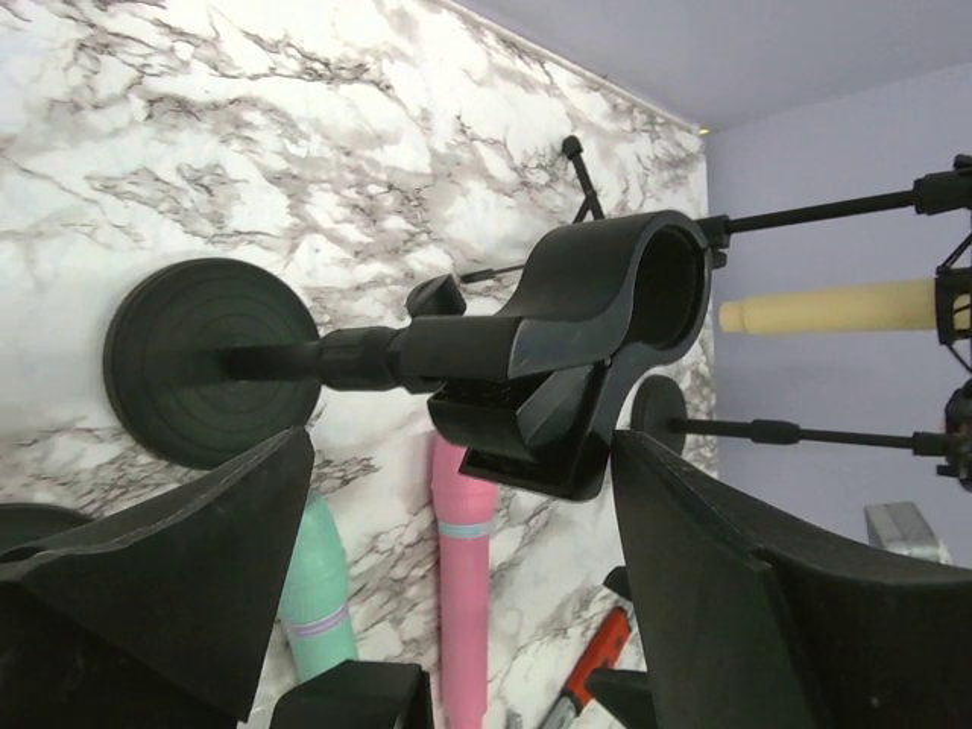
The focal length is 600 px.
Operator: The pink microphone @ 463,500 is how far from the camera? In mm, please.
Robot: Approximately 392 millimeters
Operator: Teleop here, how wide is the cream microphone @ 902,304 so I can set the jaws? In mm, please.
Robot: Approximately 30 millimeters
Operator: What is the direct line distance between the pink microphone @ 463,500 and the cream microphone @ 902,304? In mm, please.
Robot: Approximately 315 millimeters
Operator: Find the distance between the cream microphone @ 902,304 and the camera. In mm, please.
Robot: Approximately 385 millimeters
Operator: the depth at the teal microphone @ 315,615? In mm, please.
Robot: Approximately 310 millimeters
